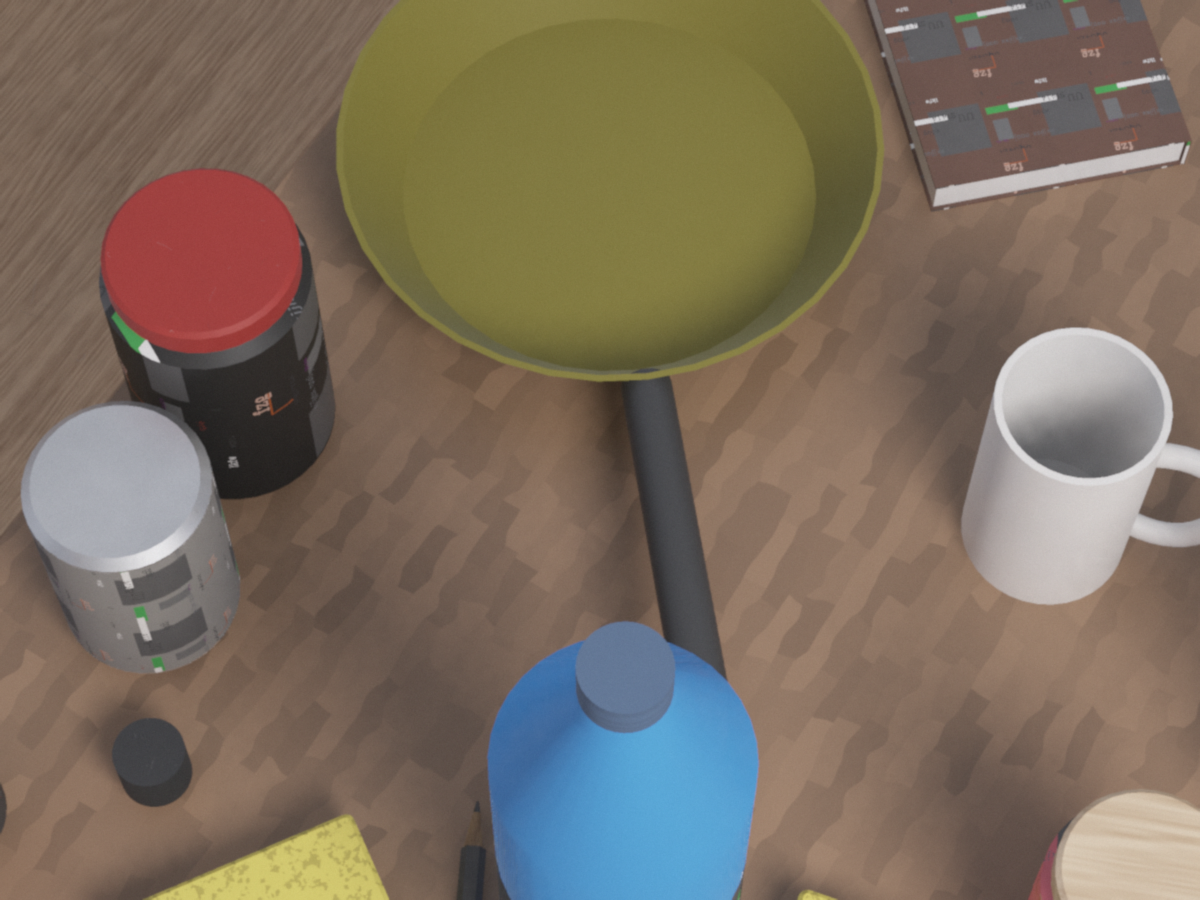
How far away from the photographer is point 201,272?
1130mm

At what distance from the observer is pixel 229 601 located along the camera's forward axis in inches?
47.24

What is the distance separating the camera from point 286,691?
1.205 metres

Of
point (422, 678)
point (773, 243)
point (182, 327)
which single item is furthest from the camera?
point (773, 243)

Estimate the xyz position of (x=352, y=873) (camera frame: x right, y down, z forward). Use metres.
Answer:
(-0.097, 0.166, 1.138)

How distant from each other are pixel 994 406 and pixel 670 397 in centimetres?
15.0

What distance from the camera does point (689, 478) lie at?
1.200 metres

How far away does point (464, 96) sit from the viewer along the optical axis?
1.332 metres

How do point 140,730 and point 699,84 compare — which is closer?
point 140,730

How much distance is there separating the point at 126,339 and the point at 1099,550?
0.400 metres

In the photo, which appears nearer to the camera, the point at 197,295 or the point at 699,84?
the point at 197,295

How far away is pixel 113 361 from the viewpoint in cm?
214.8

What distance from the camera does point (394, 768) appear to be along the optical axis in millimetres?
1190

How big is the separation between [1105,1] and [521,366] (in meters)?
0.336

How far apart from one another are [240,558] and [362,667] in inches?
2.88

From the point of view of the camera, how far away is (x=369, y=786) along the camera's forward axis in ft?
3.891

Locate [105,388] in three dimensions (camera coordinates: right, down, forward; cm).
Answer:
(-36.3, -4.5, 213.8)
